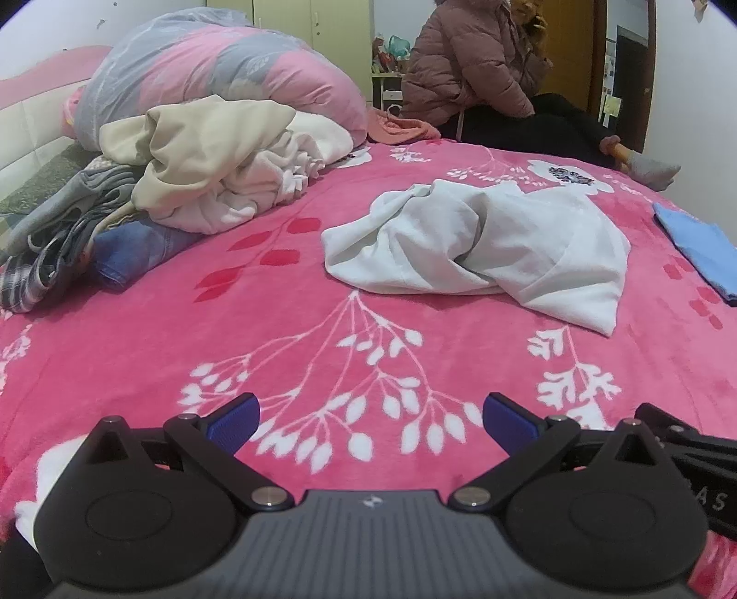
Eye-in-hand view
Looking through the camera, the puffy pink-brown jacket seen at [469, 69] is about 72.9 cm away.
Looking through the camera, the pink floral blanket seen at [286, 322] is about 29.6 cm away.
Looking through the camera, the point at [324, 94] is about 59.2 cm away.
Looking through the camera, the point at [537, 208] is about 29.5 cm away.
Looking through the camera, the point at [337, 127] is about 62.8 cm away.
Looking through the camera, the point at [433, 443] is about 19.8 cm away.
